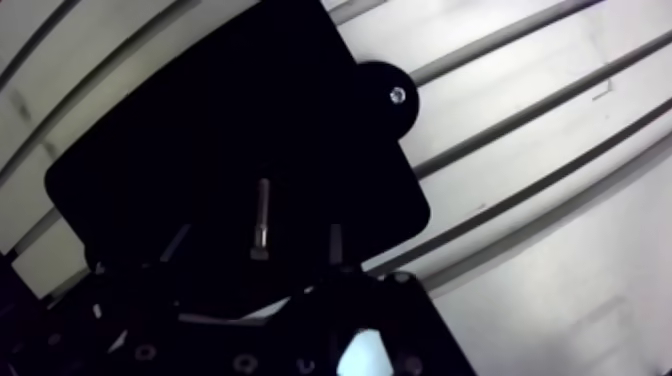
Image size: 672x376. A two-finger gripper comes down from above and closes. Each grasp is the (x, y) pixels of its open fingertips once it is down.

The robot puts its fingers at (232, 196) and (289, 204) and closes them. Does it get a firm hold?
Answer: No

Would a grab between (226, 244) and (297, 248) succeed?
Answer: Yes

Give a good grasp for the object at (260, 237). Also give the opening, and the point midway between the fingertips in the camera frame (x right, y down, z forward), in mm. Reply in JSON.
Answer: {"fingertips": [[215, 249], [307, 239]], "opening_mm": 55, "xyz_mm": [-41, 27, 218]}

